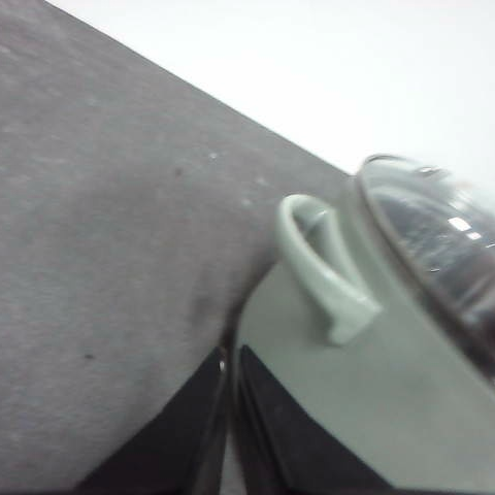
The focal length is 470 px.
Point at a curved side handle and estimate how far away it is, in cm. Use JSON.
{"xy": [342, 296], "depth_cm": 18.6}
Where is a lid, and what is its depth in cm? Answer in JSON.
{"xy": [468, 234], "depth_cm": 33.2}
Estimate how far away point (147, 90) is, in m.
0.607
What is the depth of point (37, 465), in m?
0.201
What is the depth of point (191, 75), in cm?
70.2
